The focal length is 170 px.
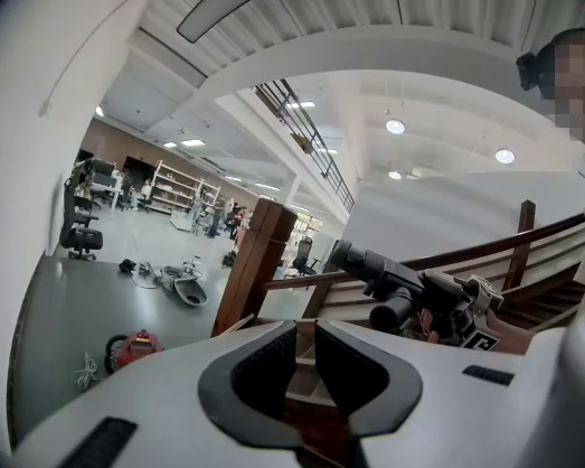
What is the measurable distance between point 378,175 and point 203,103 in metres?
6.845

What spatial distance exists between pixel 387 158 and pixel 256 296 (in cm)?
740.3

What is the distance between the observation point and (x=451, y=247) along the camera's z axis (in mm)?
1349

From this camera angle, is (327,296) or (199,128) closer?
(327,296)

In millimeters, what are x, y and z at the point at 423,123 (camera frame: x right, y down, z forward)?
(3974, -3467, 3849)

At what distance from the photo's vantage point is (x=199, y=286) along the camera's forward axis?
1979 millimetres

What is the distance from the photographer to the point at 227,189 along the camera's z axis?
5.685m

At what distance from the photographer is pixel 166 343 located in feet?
3.522

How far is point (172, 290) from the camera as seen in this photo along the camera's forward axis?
1793 mm

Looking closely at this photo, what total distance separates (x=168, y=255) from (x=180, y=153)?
3.896 m

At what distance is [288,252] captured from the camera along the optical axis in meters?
4.932

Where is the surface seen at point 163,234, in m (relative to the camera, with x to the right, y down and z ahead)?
(-3.433, -0.003, 3.962)

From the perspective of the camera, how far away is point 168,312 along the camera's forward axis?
1.424 metres

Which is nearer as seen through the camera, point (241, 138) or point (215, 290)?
point (215, 290)

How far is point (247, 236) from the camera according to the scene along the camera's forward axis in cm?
80.7

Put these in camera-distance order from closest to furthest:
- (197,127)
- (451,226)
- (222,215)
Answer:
(451,226)
(197,127)
(222,215)

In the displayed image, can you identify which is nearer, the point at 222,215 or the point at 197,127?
the point at 197,127

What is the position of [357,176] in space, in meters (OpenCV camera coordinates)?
(2.884, -2.612, 7.071)

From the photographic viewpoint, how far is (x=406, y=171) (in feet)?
19.826

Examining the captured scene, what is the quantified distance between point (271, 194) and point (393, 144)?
482.5 centimetres

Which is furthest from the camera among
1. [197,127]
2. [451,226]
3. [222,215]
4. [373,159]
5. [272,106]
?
[373,159]

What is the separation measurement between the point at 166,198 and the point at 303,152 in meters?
4.839

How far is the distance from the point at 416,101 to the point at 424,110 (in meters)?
0.373
